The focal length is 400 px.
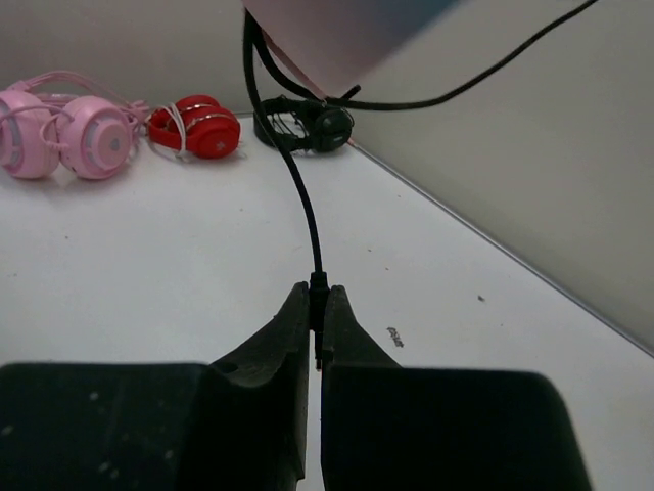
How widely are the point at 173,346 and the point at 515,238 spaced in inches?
23.00

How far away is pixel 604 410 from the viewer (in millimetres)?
460

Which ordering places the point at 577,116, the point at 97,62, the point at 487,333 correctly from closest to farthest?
the point at 487,333 < the point at 577,116 < the point at 97,62

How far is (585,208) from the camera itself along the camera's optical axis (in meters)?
0.61

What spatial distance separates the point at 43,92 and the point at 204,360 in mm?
480

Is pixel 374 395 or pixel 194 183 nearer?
pixel 374 395

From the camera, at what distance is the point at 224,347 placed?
395 mm

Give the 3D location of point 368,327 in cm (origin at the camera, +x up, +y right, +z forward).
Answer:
(-9.8, 3.7, 46.5)

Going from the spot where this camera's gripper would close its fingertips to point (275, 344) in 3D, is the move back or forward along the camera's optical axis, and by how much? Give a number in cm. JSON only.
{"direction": "back", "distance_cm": 6.0}

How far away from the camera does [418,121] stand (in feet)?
2.57

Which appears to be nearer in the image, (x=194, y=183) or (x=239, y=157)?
(x=194, y=183)

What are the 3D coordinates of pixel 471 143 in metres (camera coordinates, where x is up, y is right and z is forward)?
(0.177, 0.243, 0.716)

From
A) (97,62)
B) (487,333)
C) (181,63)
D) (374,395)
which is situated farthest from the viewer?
(181,63)

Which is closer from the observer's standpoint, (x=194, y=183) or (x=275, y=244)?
(x=275, y=244)

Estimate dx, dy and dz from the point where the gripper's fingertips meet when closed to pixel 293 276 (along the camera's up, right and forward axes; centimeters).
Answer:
(-2.3, -4.7, 35.0)

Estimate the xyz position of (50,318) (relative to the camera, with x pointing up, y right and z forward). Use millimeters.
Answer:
(-71, -266, 369)

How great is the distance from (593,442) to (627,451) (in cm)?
4.1

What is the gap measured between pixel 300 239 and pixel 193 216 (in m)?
0.15

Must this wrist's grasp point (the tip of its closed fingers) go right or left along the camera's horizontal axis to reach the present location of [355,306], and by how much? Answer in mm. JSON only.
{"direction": "right", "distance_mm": 29}

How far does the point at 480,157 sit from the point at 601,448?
47.2 cm

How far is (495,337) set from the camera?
508 millimetres

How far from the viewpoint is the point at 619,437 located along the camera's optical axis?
0.44 metres

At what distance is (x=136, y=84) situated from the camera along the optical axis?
2.365 ft

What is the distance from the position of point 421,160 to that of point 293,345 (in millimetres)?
760

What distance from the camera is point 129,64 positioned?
0.69 metres

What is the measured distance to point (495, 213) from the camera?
721 mm

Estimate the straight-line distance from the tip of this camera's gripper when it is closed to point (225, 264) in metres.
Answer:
0.36
